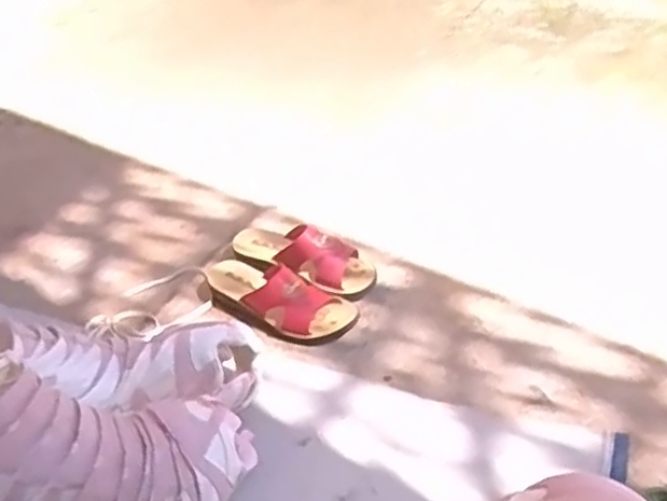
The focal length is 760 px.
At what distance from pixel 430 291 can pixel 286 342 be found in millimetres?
221

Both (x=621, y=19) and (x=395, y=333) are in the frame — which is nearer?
(x=395, y=333)

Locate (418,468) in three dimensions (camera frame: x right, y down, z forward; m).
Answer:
(0.099, 0.253, 0.886)

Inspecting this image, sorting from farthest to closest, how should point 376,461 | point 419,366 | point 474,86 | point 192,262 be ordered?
point 474,86 → point 192,262 → point 419,366 → point 376,461

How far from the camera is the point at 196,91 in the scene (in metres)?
1.976

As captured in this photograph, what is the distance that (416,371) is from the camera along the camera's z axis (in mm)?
998

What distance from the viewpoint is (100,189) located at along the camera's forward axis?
131.9 cm

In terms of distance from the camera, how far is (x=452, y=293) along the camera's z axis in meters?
1.084

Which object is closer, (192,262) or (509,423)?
(509,423)

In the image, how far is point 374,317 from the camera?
3.479 ft

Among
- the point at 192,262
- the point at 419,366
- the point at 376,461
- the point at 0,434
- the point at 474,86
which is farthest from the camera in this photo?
the point at 474,86

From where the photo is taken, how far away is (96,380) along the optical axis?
84.4 cm

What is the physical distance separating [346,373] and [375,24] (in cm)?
111.8

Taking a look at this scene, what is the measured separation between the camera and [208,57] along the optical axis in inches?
78.63

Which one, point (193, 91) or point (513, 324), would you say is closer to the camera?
point (513, 324)

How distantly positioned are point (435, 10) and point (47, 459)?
1.387 m

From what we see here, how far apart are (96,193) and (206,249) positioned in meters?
0.250

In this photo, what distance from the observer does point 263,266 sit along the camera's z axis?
1.122 meters

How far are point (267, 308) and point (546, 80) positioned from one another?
783 mm

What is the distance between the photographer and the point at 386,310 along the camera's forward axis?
1.072 meters

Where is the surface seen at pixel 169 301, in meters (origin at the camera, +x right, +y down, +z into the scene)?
(-0.242, 0.075, 1.120)

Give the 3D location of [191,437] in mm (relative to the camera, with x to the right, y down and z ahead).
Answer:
(-146, 193, 776)

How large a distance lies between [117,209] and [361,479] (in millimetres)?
659
